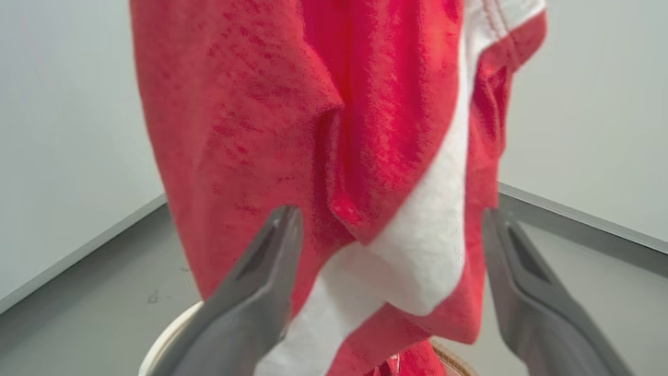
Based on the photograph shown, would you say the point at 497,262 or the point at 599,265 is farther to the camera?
the point at 599,265

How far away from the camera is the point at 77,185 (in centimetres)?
59.9

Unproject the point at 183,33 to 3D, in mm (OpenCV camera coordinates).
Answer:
(-45, -47, 141)

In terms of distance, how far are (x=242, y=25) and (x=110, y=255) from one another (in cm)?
70.3

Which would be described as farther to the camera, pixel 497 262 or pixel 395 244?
pixel 395 244

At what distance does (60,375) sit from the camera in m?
0.59

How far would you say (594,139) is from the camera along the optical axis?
0.60 meters

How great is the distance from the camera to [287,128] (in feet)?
0.49

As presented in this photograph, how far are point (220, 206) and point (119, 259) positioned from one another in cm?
65.3

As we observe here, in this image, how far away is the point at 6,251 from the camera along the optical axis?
0.55 metres

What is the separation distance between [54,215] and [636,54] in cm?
74.8

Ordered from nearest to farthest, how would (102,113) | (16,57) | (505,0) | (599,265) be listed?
(505,0) → (16,57) → (102,113) → (599,265)

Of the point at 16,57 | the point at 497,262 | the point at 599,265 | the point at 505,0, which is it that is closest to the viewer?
the point at 497,262

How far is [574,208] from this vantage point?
26.60 inches

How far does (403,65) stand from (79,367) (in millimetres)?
633

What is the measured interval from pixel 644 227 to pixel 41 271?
83.0cm

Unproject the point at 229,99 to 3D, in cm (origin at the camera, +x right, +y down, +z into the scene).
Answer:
(-3.3, -2.8, 14.6)

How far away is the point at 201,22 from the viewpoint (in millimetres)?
138

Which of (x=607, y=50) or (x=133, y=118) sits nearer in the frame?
(x=607, y=50)

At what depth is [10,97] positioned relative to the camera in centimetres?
49.7

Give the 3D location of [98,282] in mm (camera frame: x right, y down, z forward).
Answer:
(-349, 141, 702)

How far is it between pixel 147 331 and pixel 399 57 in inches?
24.16

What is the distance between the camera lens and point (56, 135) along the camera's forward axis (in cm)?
55.3
